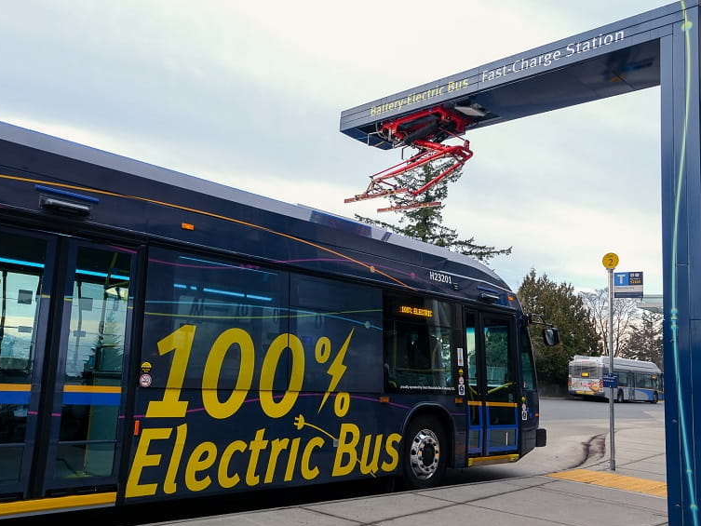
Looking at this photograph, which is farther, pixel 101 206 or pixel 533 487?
pixel 533 487

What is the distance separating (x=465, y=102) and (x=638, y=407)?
131 feet

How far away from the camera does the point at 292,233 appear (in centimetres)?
751

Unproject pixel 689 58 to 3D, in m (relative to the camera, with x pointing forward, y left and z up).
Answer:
(6.77, -3.36, 2.03)

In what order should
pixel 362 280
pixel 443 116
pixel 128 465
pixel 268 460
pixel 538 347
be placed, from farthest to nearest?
pixel 538 347, pixel 443 116, pixel 362 280, pixel 268 460, pixel 128 465

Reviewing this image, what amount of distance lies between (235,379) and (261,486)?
1.19 metres

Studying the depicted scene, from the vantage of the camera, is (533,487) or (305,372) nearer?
(305,372)

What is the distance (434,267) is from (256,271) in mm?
3346

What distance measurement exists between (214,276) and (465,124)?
4.97 m

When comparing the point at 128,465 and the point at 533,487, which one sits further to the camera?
the point at 533,487

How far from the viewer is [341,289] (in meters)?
7.98

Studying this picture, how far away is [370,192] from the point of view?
1156cm

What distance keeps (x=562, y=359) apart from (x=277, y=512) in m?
52.9

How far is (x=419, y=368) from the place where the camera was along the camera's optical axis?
8888 mm

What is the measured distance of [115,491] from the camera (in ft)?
18.6

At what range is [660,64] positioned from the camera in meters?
7.10

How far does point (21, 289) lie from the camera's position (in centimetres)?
527

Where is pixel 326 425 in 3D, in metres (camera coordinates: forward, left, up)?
(7.54, 0.27, -1.83)

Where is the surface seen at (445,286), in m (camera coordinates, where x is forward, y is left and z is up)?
(9.62, -1.35, -0.33)

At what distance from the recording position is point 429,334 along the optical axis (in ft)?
30.0

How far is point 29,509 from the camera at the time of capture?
513 cm

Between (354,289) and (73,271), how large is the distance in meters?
3.51

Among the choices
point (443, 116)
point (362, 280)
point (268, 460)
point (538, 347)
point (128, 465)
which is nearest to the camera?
point (128, 465)
